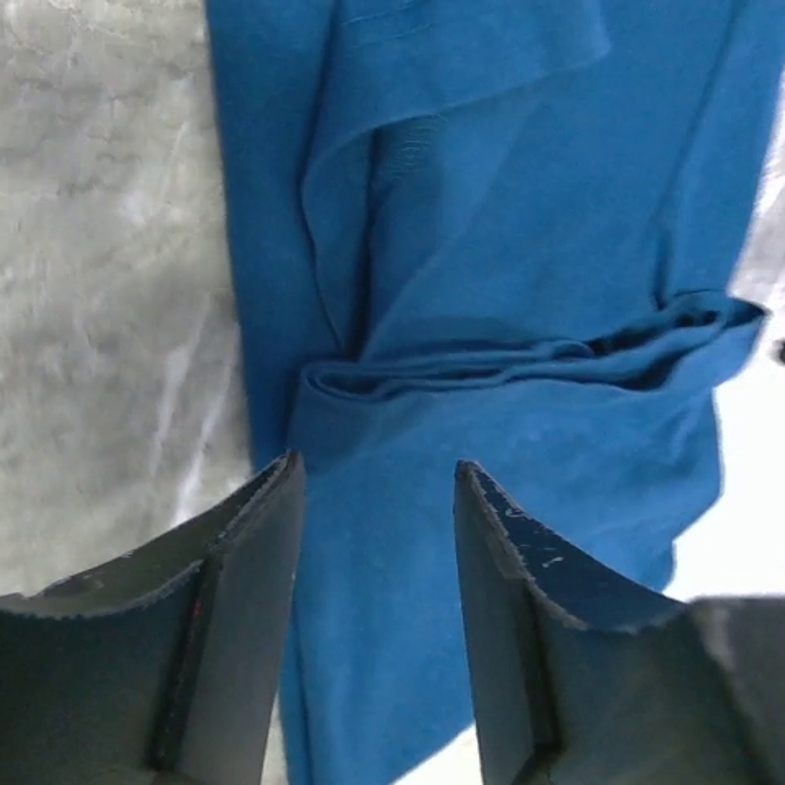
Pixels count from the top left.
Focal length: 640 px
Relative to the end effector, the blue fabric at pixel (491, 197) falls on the right.
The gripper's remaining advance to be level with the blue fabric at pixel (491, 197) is 3 inches.
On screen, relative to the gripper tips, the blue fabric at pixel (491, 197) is higher.
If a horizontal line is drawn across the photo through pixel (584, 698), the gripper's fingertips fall above it.
